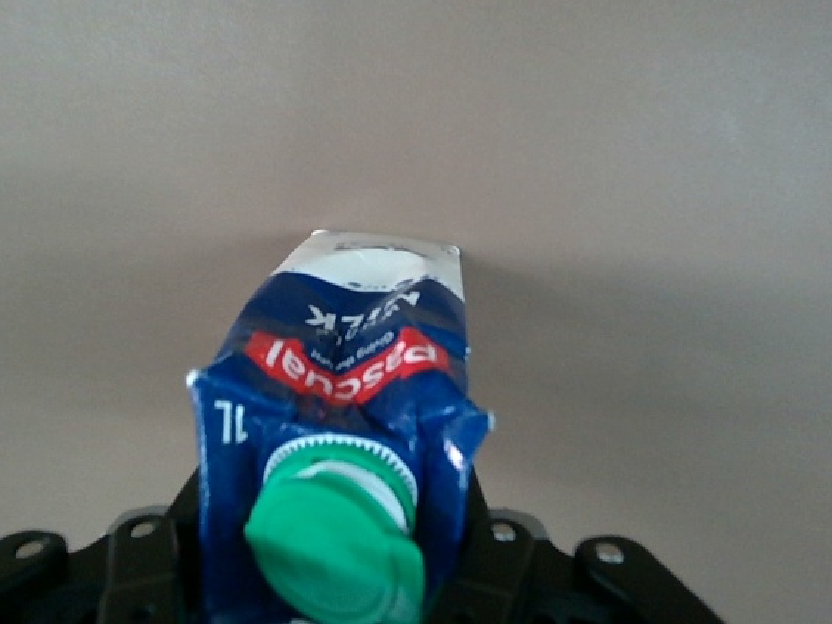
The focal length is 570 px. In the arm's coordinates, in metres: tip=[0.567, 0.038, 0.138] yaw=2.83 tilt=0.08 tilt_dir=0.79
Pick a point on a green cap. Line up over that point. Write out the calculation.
Green cap: at (332, 520)
Going straight down, the gripper lands at: (365, 337)
Error right in the image ≈ 0.005 m (measured parallel to the ground, though from here the point appears left of the landing spot)
Error up in the image ≈ 0.028 m (measured parallel to the ground, though from here the point appears below the landing spot)
Image right, in the arm's axes = (cos(yaw), sin(yaw)) = (cos(2.83), sin(2.83)) = (-0.952, 0.307)
Image up, in the arm's axes = (-sin(yaw), cos(yaw)) = (-0.307, -0.952)
Move = error right · image right + error up · image up = 0.005 · (-0.952, 0.307) + 0.028 · (-0.307, -0.952) = (-0.013, -0.025) m
New position = tip + move = (0.567, 0.038) + (-0.013, -0.025) = (0.554, 0.013) m
Distance to move = √((-0.013)² + (-0.025)²) = 0.028 m
Already lined up (within 0.02 m)? 0.028 ≥ 0.02, so no
